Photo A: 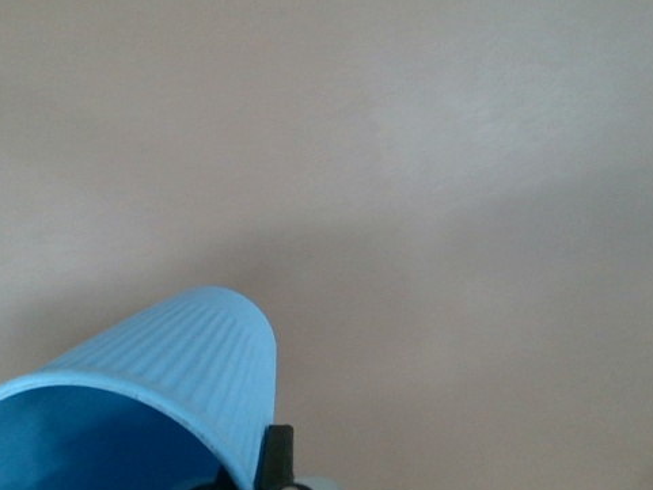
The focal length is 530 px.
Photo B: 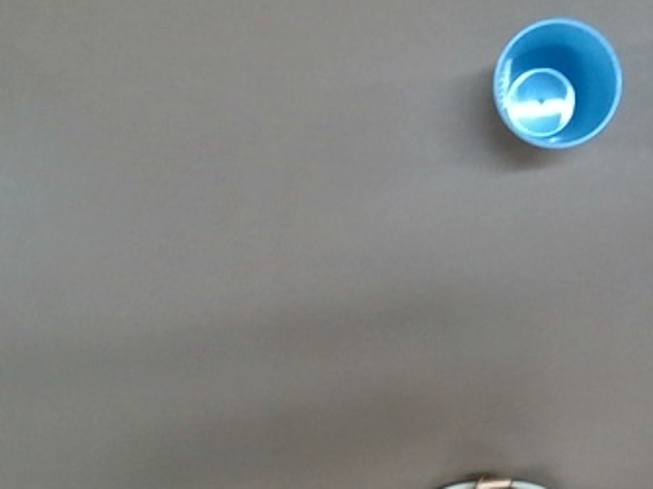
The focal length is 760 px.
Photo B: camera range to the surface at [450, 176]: 0.599 m
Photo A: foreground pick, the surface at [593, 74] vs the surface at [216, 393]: the surface at [216, 393]
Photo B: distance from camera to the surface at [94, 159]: 0.651 m
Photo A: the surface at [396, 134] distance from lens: 0.440 m
